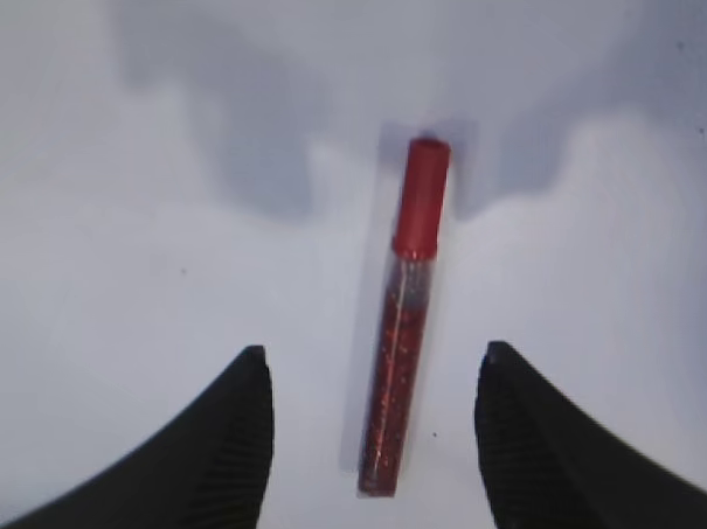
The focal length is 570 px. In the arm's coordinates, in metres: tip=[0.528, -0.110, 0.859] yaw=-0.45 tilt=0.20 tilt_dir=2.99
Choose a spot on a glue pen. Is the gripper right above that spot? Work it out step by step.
Glue pen: at (403, 319)
Spot straight below the gripper: (400, 248)
Error right in the picture ≈ 0.001 m
Error up in the picture ≈ -0.024 m
Picture right, in the arm's axes = (cos(yaw), sin(yaw)) = (cos(-0.45), sin(-0.45)) = (0.900, -0.435)
Picture up, in the arm's axes = (-sin(yaw), cos(yaw)) = (0.435, 0.900)
Move = error right × picture right + error up × picture up = 0.001 × (0.900, -0.435) + (-0.024) × (0.435, 0.900) = (-0.010, -0.022) m
Target = tip + move = (0.528, -0.110) + (-0.010, -0.022) = (0.518, -0.132) m
Distance to move = √((-0.010)² + (-0.022)²) = 0.024 m
Lined up (within 0.02 m)? 0.024 ≥ 0.02, so no
